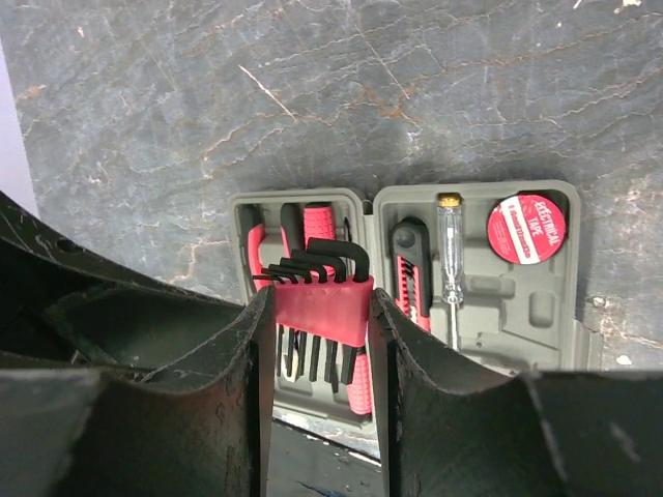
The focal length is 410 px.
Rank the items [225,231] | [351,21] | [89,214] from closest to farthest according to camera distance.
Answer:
1. [351,21]
2. [225,231]
3. [89,214]

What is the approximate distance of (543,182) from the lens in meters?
0.23

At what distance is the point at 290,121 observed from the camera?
0.32 metres

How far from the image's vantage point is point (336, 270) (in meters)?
0.14

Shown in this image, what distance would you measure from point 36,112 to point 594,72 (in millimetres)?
546

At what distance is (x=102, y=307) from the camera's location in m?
0.16

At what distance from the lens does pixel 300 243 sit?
0.32m

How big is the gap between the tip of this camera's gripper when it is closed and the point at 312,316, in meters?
0.008

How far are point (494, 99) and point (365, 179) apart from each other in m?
0.10

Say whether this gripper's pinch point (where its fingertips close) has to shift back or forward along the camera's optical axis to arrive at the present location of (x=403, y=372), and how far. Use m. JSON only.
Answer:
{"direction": "back", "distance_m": 0.068}

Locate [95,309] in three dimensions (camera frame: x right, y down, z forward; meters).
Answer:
(-0.092, 0.023, 0.158)

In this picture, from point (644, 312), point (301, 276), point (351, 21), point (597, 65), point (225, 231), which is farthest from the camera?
point (225, 231)

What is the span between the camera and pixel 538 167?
245mm

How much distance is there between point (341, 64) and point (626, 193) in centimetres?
19.6

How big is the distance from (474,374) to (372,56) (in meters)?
0.25

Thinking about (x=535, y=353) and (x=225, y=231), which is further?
(x=225, y=231)

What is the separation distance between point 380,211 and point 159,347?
0.16 metres

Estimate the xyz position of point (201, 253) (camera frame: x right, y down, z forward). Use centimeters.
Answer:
(-12.6, 0.3, 39.9)

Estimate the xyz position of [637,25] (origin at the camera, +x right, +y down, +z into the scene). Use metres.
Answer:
(0.158, -0.115, 0.207)

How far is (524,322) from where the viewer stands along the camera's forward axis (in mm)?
262

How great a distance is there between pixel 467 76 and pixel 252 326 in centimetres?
21.9

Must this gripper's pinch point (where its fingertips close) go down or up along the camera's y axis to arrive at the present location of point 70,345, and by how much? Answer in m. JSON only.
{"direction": "down", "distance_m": 0.022}

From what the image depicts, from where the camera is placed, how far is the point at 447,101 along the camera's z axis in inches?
10.19

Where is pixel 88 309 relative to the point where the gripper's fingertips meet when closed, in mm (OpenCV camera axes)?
(-92, 5, 8)

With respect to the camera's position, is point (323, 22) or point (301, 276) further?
point (323, 22)

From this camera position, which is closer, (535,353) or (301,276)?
(301,276)

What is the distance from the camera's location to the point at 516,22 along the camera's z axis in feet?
0.76
